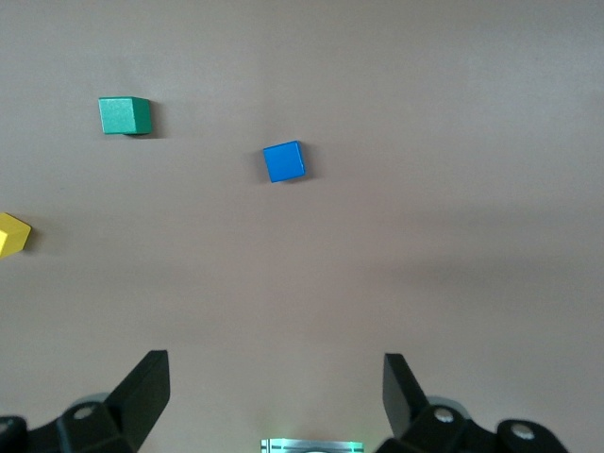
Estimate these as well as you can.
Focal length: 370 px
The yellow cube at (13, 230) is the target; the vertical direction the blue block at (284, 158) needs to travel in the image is down.
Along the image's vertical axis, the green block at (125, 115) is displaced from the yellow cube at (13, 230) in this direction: up.
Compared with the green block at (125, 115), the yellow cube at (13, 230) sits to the left in the photo.
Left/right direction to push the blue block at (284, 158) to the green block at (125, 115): left.
